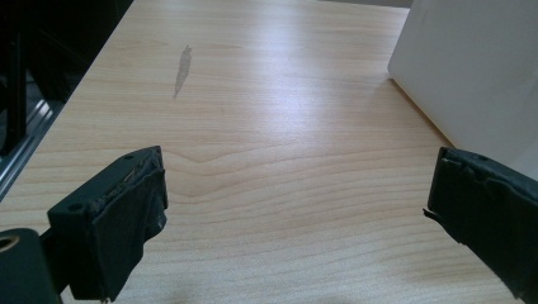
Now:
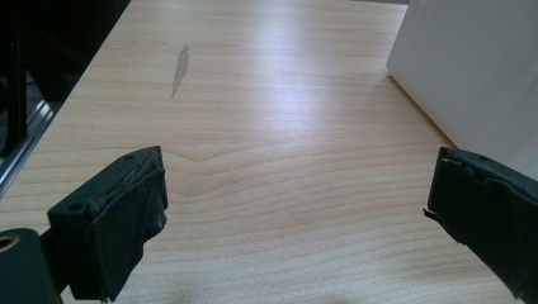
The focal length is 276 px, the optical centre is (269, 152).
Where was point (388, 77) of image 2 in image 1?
[390, 80]
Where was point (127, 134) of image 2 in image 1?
[129, 135]
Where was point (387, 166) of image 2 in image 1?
[389, 168]
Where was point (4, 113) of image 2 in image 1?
[3, 112]
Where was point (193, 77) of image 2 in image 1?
[195, 78]
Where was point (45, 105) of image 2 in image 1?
[44, 104]
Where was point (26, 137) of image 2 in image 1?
[25, 136]
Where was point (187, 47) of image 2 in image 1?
[189, 48]
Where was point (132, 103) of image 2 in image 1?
[134, 103]
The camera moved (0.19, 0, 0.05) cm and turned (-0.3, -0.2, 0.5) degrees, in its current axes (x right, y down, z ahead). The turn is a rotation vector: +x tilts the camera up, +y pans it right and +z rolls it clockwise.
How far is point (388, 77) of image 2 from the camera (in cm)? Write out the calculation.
Match in image 1: (390, 80)
Lens distortion: small
Corrected for the turn = (390, 80) rotated by (0.3, 0.2, -0.5) degrees = (391, 77)
Disparity in x = 391 - 388 = 3 px, too small to triangulate
Depth by eye ~ 26.9 cm
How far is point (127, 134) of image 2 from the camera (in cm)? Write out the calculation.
Match in image 1: (129, 135)
Lens distortion: small
Corrected for the turn = (129, 135) rotated by (0.3, 0.2, -0.5) degrees = (130, 135)
Disparity in x = 130 - 127 = 3 px, too small to triangulate
Depth by eye ~ 17.3 cm
